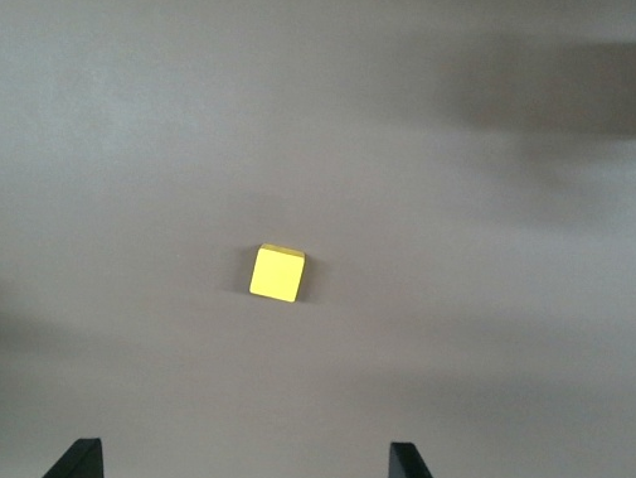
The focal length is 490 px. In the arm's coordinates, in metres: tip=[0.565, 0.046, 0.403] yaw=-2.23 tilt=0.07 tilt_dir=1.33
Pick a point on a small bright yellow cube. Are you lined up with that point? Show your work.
Small bright yellow cube: at (277, 265)
Spot straight below the gripper: (291, 284)
Offset right in the image ~ -0.014 m
Offset up in the image ~ 0.020 m
Image right, in the arm's axes = (cos(yaw), sin(yaw)) = (cos(-2.23), sin(-2.23)) = (-0.612, -0.790)
Image up, in the arm's axes = (-sin(yaw), cos(yaw)) = (0.790, -0.612)
Move = offset right * image right + offset up * image up = -0.014 * (-0.612, -0.790) + 0.020 * (0.790, -0.612) = (0.024, -0.001) m
Goal = tip + move = (0.565, 0.046) + (0.024, -0.001) = (0.589, 0.045) m
Length of the move = sqrt(0.024**2 + (-0.001)**2) = 0.024 m
Lined up (within 0.02 m)? 0.024 >= 0.02, so no
